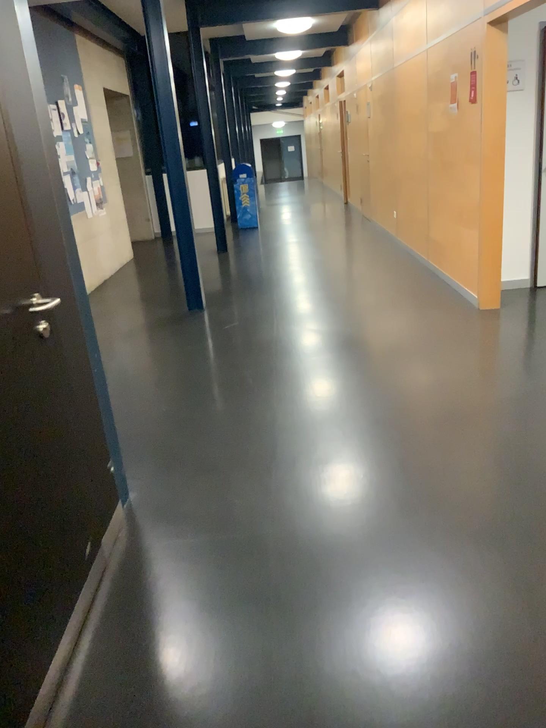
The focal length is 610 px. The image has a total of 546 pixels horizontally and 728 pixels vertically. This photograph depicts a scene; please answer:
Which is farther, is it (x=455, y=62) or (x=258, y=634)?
(x=455, y=62)

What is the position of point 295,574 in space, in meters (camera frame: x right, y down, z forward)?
(0.08, 0.74, 2.07)

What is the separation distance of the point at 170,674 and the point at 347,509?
37.3 inches

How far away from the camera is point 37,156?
6.05 ft

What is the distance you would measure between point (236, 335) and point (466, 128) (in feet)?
7.75

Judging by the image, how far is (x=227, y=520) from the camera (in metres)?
2.42

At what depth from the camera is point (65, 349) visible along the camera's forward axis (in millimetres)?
2037

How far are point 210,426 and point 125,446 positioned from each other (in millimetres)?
455

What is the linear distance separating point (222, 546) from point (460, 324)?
286 centimetres

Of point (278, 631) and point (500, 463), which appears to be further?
point (500, 463)

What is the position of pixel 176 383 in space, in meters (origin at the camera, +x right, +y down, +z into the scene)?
(-0.61, 0.18, 3.87)

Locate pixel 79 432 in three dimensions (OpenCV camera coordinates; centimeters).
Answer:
(-66, 26, 209)

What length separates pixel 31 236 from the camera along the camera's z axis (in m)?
1.79

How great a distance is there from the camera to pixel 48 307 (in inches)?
74.9

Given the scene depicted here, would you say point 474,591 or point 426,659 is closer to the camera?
point 426,659

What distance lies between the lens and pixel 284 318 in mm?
4953

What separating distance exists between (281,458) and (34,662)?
1.46 meters

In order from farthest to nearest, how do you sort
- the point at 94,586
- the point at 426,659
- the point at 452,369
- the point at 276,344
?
the point at 276,344 > the point at 452,369 > the point at 94,586 > the point at 426,659

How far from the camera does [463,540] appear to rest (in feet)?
7.05

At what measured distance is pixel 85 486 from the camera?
2.10m

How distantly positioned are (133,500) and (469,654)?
1.49 meters

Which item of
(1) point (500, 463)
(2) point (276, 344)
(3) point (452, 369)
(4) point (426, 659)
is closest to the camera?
(4) point (426, 659)

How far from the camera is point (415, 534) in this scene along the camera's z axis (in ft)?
7.24
